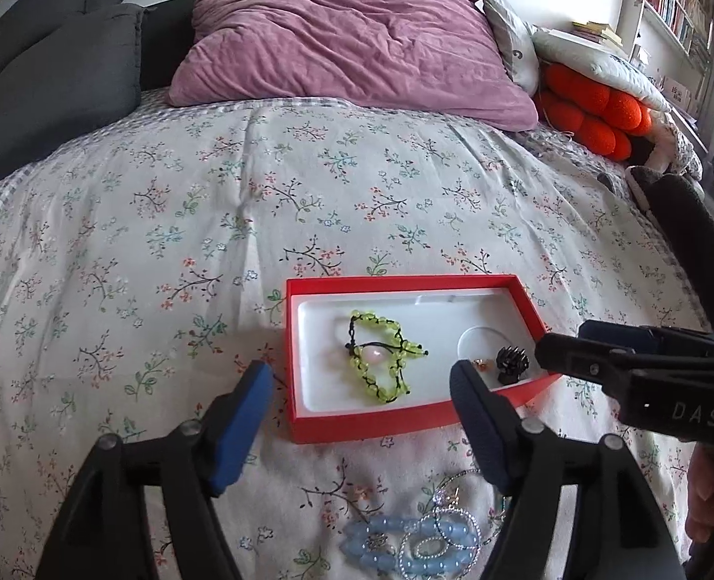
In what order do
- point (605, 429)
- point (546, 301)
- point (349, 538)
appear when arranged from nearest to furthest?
point (349, 538), point (605, 429), point (546, 301)

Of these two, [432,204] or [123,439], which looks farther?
[432,204]

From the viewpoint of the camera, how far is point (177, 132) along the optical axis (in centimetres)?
33.9

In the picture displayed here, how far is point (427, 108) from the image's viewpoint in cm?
53.4

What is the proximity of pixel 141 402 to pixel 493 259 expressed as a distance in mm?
346

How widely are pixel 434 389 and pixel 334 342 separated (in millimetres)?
69

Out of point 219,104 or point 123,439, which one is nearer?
point 123,439

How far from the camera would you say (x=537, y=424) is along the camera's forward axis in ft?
0.22

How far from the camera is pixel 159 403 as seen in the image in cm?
17.0

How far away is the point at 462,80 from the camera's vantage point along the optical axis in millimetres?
522

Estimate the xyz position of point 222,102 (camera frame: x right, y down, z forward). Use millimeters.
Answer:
(-252, -349, 458)

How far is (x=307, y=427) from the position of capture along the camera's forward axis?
0.487 ft

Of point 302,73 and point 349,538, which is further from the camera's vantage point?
point 302,73

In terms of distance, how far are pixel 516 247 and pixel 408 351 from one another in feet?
0.72

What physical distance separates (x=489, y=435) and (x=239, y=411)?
2.81 inches

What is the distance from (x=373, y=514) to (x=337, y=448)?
51mm

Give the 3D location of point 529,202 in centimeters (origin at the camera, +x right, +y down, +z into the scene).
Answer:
(24.7, -12.5, 38.1)

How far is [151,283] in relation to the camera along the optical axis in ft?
0.75

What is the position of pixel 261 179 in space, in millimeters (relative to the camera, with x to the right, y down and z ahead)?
(-103, -119, 307)

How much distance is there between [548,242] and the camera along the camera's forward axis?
33.6 cm

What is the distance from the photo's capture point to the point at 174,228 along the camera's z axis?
275 millimetres

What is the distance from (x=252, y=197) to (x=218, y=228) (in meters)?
0.05

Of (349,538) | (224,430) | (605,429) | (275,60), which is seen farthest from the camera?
(275,60)
